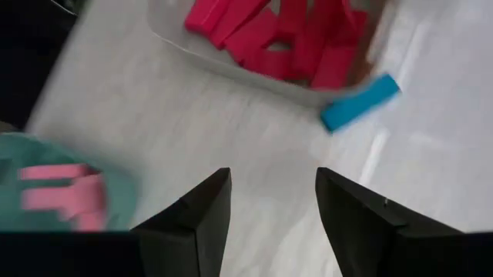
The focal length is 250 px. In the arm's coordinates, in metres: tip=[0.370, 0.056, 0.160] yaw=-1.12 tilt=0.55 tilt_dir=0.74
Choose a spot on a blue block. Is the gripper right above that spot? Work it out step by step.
Blue block: at (361, 101)
Going straight down, the gripper lands at: (282, 182)
Error right in the image: about 0.076 m
Error up in the image: about 0.075 m
Image right, in the arm's axes = (cos(yaw), sin(yaw)) = (cos(-1.12), sin(-1.12)) = (0.436, -0.900)
Image up, in the arm's axes = (-sin(yaw), cos(yaw)) = (0.900, 0.436)
Move = error right * image right + error up * image up = 0.076 * (0.436, -0.900) + 0.075 * (0.900, 0.436) = (0.101, -0.036) m
Target = tip + move = (0.370, 0.056) + (0.101, -0.036) = (0.471, 0.020) m
Length of the move = sqrt(0.101^2 + (-0.036)^2) = 0.107 m
Lined up (within 0.02 m)? 0.107 >= 0.02, so no
